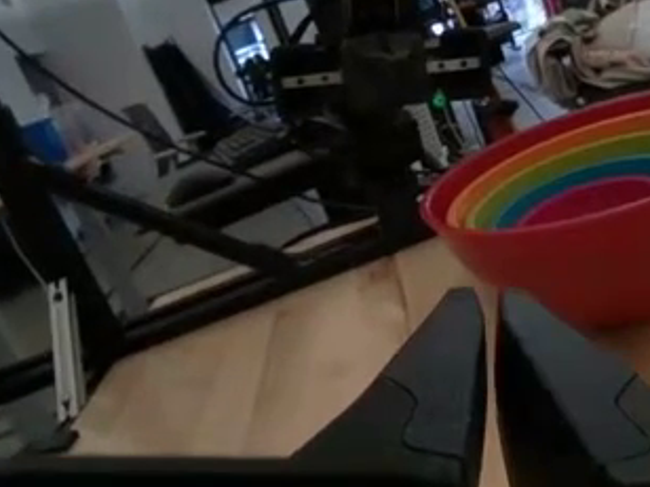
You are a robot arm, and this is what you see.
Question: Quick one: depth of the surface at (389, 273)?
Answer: about 70.8 centimeters

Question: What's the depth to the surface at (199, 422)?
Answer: about 57.4 centimeters

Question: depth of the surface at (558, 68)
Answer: about 227.5 centimeters

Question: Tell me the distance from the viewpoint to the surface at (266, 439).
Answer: about 50.3 centimeters

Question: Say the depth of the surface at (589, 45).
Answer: about 220.1 centimeters

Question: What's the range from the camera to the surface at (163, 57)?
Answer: about 470.5 centimeters

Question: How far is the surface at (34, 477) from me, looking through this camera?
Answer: about 3.9 centimeters

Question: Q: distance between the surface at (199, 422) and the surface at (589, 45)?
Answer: about 207.8 centimeters

